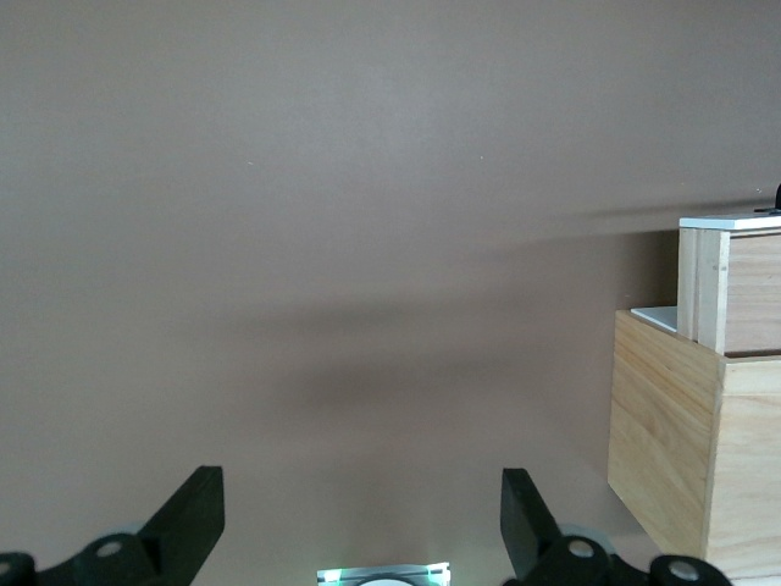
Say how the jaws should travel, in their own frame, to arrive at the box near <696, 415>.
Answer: 11.9 in to the right, 3.0 in down, 11.2 in forward
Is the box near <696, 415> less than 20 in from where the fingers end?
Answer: yes
